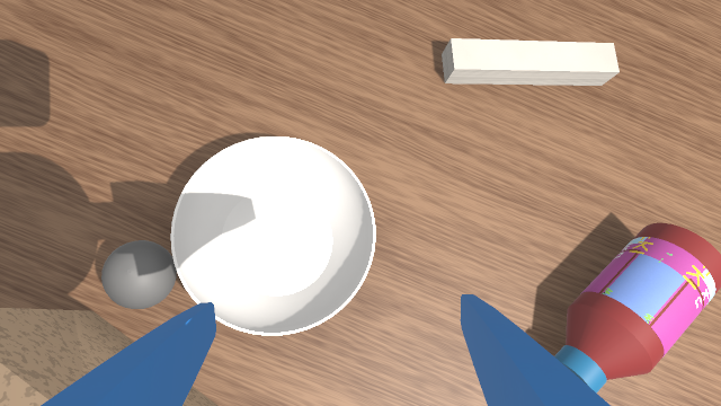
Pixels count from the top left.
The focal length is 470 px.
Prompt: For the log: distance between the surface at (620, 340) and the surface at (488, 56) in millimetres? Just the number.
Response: 207

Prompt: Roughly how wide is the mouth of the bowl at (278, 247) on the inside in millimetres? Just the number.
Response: 115

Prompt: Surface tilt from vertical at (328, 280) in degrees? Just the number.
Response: 41

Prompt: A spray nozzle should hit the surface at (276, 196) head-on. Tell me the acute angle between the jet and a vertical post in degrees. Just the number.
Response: 0

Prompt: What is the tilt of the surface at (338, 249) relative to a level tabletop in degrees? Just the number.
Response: 47

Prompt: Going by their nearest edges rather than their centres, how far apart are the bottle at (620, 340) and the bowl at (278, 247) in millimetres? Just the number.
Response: 128

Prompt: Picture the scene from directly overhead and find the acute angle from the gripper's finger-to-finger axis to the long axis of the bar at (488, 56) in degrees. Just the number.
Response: 2

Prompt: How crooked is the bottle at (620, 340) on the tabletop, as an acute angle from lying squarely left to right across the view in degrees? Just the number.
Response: 41

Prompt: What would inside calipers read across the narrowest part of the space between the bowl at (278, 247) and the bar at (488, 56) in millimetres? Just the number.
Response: 114

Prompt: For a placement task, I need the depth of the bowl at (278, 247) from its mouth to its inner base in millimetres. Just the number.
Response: 34

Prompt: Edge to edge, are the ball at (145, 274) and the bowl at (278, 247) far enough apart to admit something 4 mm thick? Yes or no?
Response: yes

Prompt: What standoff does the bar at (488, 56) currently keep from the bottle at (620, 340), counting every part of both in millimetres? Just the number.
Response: 118

